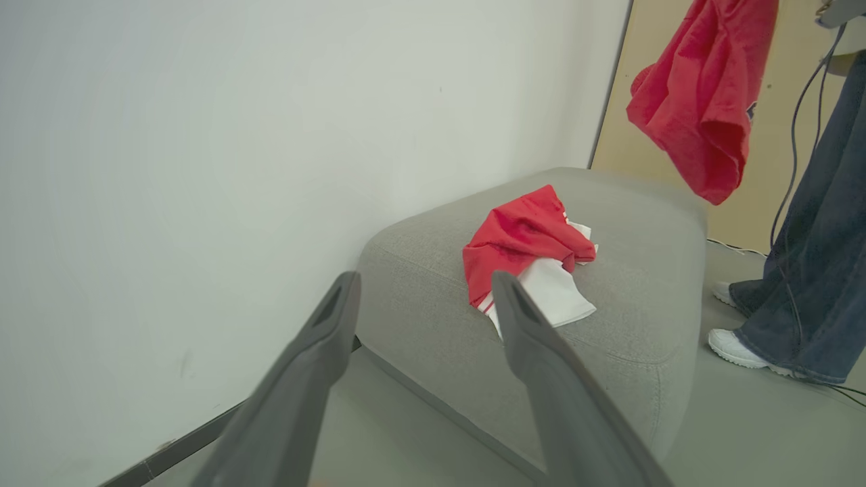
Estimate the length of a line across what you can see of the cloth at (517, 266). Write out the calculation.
Actual size ≈ 18.9 cm
Opposite edges: (468, 283), (591, 242)
Size in the image = √((591 - 468)² + (283 - 242)²) = 130 px
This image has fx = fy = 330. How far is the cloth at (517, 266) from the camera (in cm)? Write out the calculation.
Depth = focal length × actual size / size in the image = 330 × 18.9 / 130 = 48.0 cm
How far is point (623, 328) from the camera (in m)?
0.387
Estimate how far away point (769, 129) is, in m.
1.283
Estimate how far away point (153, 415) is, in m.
0.466
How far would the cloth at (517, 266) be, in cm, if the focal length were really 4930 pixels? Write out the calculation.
Depth = focal length × actual size / size in the image = 4930 × 18.9 / 130 = 716.7 cm
